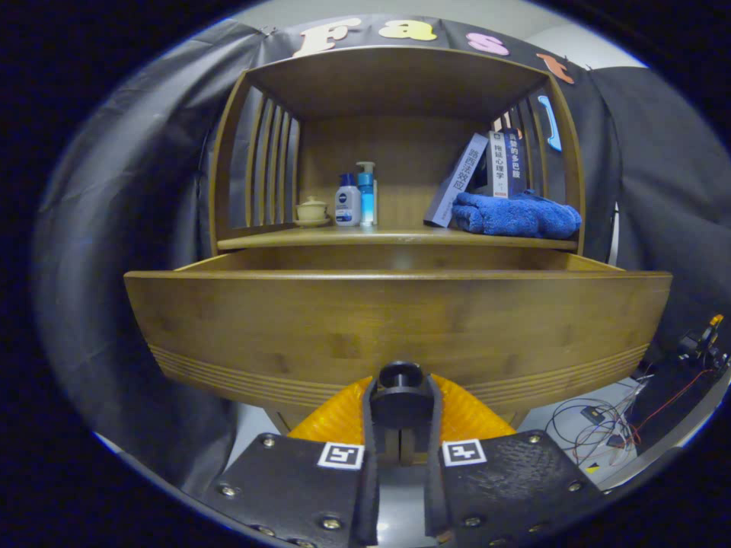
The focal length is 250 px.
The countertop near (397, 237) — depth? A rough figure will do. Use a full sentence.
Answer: In this image, the depth of the countertop near (397, 237) is roughly 11 in.
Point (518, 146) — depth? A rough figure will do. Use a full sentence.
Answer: In this image, the depth of point (518, 146) is roughly 15 in.
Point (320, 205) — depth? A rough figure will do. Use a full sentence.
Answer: In this image, the depth of point (320, 205) is roughly 21 in.
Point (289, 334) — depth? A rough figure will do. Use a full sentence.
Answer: In this image, the depth of point (289, 334) is roughly 6 in.
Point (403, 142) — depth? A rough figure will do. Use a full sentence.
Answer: In this image, the depth of point (403, 142) is roughly 22 in.
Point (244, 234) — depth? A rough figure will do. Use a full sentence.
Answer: In this image, the depth of point (244, 234) is roughly 15 in.
